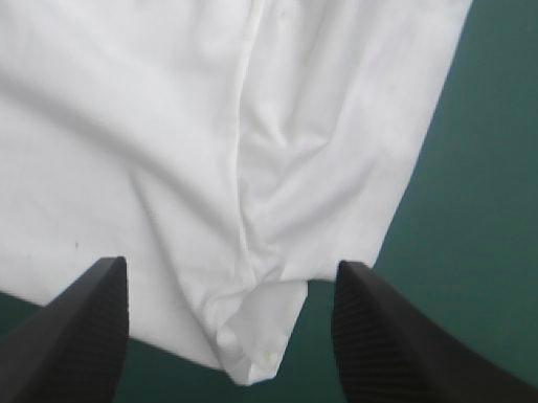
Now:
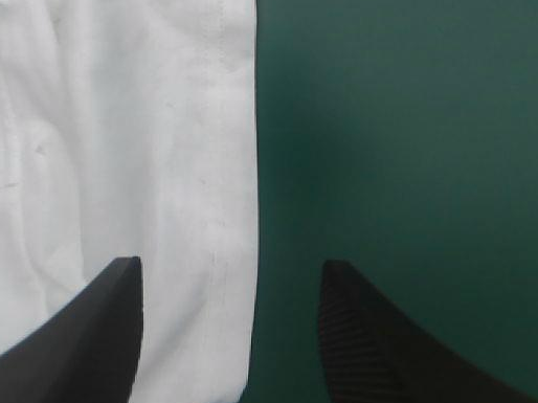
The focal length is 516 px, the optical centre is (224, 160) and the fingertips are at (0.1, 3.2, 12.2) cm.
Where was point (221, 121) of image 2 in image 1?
[426, 44]
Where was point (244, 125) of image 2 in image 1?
[444, 53]
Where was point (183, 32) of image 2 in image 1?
out of view
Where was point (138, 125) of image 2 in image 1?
[362, 24]
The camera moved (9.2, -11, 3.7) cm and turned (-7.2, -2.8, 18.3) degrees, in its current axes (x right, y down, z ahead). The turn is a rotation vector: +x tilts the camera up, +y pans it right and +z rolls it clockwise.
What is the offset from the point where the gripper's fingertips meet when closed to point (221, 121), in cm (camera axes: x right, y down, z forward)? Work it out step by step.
Same point in image 1: (426, 44)
Lens distortion: small
Corrected for the turn = (426, 44) rotated by (7.2, 2.8, -18.3) degrees = (404, -95)
Parallax in y = -95 - 121 = -216 px
Pixels from centre = -95 - 160 = -255 px
Depth = (focal length * move down - pixels from centre * move ahead) / parallax = (516 * (-11) - (-255) * 3.7) / (-216) = (-5676 - (-943.5)) / (-216) = -4732.5 / (-216) = 21.9 cm
Right of the camera = (x - centre x) * depth / focal length = (221 - 224) * 21.9 / 516 = -0.1 cm
Down from the camera = (y - centre y) * depth / focal length = (121 - 160) * 21.9 / 516 = -1.7 cm
From the fingertips = (right, down, depth) - fingertips = (-0.1, -1.7, 21.9) - (0.1, 3.2, 12.2) = (-0.2, -4.9, 9.7) cm
Between the fingers? no
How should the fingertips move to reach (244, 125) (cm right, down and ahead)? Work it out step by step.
Same point in image 1: (444, 53)
Lens distortion: small
Corrected for the turn = (444, 53) rotated by (7.2, 2.8, -18.3) degrees = (426, -92)
Parallax in y = -92 - 125 = -217 px
Pixels from centre = -92 - 160 = -252 px
Depth = (focal length * move down - pixels from centre * move ahead) / parallax = (516 * (-11) - (-252) * 3.7) / (-217) = (-5676 - (-932.4)) / (-217) = -4743.6 / (-217) = 21.9 cm
Right of the camera = (x - centre x) * depth / focal length = (244 - 224) * 21.9 / 516 = 0.8 cm
Down from the camera = (y - centre y) * depth / focal length = (125 - 160) * 21.9 / 516 = -1.5 cm
From the fingertips = (right, down, depth) - fingertips = (0.8, -1.5, 21.9) - (0.1, 3.2, 12.2) = (0.7, -4.7, 9.7) cm
Between the fingers? no
